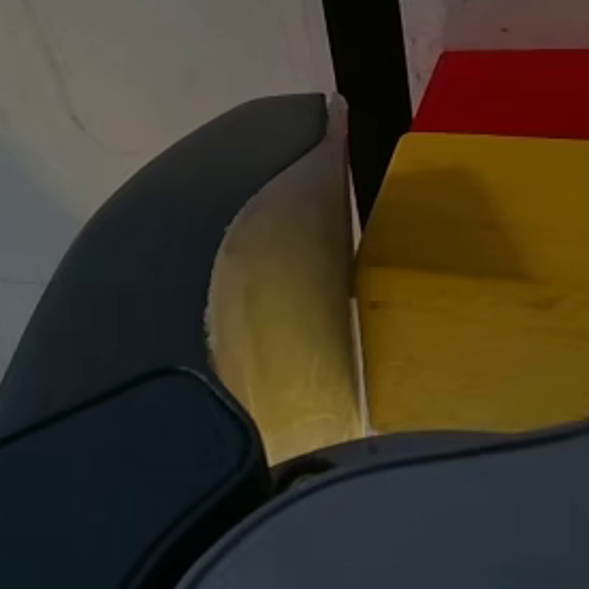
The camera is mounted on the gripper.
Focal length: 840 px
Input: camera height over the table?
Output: About 7 inches.
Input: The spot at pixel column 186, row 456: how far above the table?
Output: About 5 inches.
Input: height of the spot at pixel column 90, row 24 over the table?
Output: About 0 inches.
